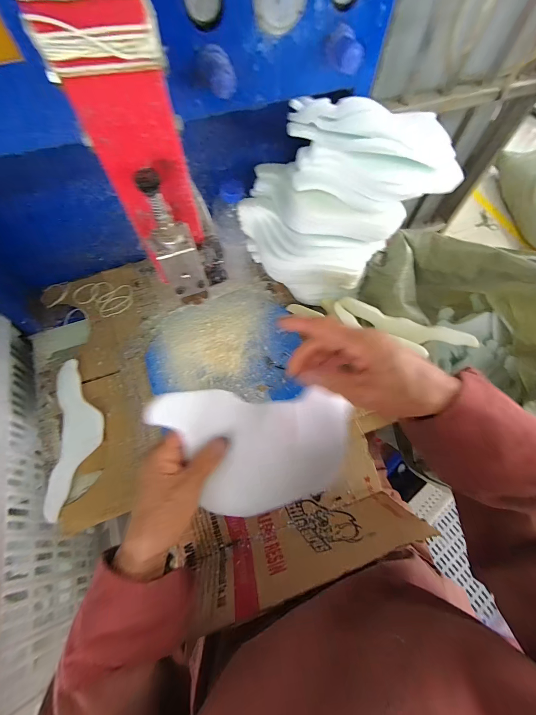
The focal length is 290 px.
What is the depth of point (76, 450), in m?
0.484
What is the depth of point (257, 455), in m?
0.311
